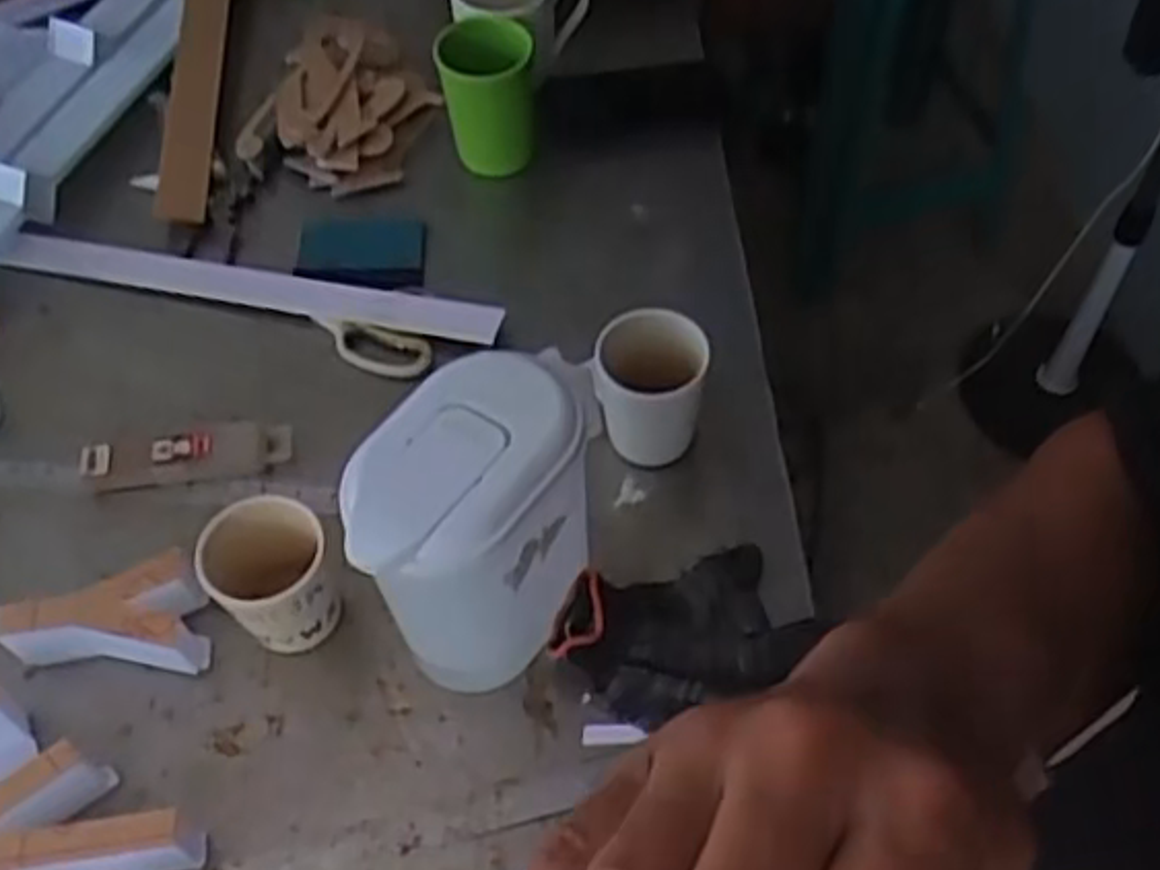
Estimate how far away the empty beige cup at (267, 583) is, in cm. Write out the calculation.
Edges: (271, 493), (271, 652)
Real size ≈ 9.8 cm
Size in the image = 652 - 493 = 159 px
Focal length ≈ 1160 px
Depth = focal length × real size / size in the image = 1160 × 9.8 / 159 = 71.5 cm
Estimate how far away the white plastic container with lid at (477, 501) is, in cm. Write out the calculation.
Edges: (470, 353), (470, 695)
Real size ≈ 20.0 cm
Size in the image = 695 - 353 = 342 px
Depth = focal length × real size / size in the image = 1160 × 20.0 / 342 = 67.8 cm
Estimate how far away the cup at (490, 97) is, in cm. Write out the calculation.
Edges: (481, 14), (489, 180)
Real size ≈ 13.4 cm
Size in the image = √((489 - 481)² + (180 - 14)²) = 166 px
Depth = focal length × real size / size in the image = 1160 × 13.4 / 166 = 93.6 cm
